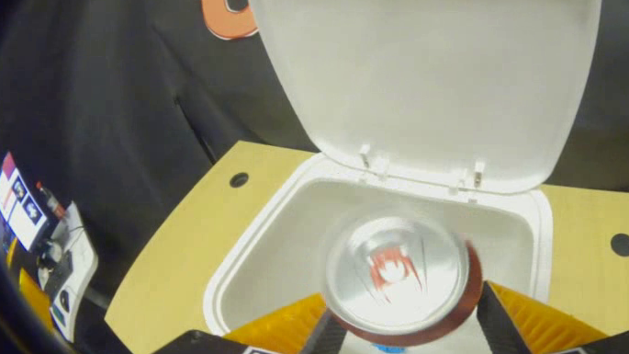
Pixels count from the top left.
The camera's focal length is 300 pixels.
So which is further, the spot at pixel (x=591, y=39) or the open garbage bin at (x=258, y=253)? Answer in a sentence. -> In this photo, of the spot at pixel (x=591, y=39) and the open garbage bin at (x=258, y=253), the more distant one is the open garbage bin at (x=258, y=253).
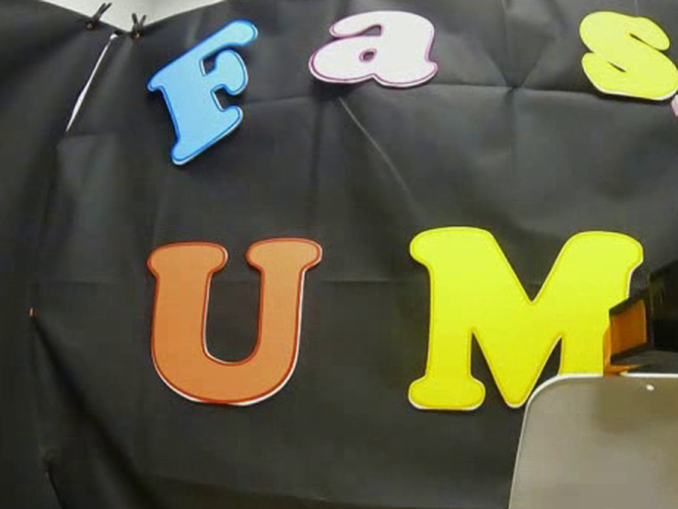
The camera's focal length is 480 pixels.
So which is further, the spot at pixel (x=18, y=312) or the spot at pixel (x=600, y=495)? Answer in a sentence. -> In this photo, of the spot at pixel (x=18, y=312) and the spot at pixel (x=600, y=495), the more distant one is the spot at pixel (x=18, y=312).
